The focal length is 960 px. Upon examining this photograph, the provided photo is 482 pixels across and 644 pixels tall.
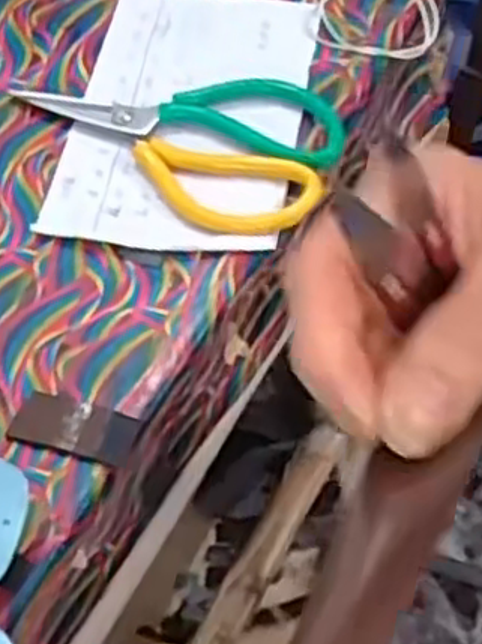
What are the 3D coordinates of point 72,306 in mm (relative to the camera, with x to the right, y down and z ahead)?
(-85, -7, 478)

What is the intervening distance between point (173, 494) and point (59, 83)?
253mm

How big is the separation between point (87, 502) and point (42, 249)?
0.14m

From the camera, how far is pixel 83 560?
0.44 metres

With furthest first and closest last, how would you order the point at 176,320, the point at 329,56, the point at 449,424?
the point at 329,56 > the point at 176,320 > the point at 449,424

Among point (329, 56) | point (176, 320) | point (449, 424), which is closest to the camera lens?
point (449, 424)

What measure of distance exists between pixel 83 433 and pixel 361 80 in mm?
264

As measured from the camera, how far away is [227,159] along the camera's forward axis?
521mm

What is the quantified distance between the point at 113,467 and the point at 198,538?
710mm

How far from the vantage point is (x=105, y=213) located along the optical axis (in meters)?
0.51

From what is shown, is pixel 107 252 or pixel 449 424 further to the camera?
pixel 107 252

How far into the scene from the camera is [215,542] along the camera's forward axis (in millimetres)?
1112

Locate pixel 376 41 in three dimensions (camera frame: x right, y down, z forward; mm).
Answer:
(78, -164, 571)

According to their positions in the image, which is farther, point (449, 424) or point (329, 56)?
point (329, 56)

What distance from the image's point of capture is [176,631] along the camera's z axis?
107.5 centimetres

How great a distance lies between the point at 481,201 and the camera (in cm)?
25.4

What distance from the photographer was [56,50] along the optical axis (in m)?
0.58

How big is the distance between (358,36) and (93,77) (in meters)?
0.16

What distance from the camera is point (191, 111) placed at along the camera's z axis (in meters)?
0.54

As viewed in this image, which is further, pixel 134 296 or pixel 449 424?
pixel 134 296

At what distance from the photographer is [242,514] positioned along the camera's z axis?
1128 mm

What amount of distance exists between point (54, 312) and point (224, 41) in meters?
0.22

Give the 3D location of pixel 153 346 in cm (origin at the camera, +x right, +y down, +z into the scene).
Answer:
(-4.3, 1.2, 46.5)
